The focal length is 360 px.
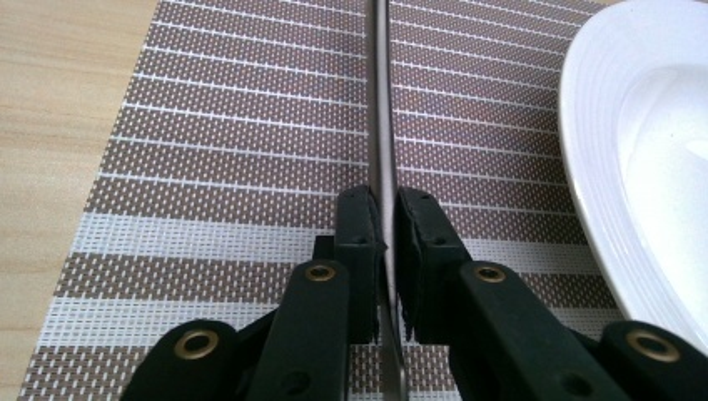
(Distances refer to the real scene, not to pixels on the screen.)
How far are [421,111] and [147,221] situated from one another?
4.03 inches

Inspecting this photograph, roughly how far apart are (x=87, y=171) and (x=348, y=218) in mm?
78

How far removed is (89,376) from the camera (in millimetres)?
84

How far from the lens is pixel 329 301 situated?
0.206ft

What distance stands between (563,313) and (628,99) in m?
0.086

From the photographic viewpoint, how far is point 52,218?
96 mm

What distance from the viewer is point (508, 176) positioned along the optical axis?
0.452ft

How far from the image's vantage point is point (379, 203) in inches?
3.75

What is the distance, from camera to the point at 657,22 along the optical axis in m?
0.147

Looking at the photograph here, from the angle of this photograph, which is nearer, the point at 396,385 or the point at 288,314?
the point at 288,314

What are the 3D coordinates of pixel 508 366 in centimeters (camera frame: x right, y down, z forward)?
(2.2, 2.4, 5.2)

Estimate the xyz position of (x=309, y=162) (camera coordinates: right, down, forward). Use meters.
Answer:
(-0.015, -0.013, 0.121)

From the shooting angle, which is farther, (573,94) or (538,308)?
(573,94)

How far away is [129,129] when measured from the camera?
0.112m

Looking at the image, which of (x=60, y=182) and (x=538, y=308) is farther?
(x=60, y=182)

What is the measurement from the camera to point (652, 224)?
0.440 ft

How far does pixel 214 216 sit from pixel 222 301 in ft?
0.082
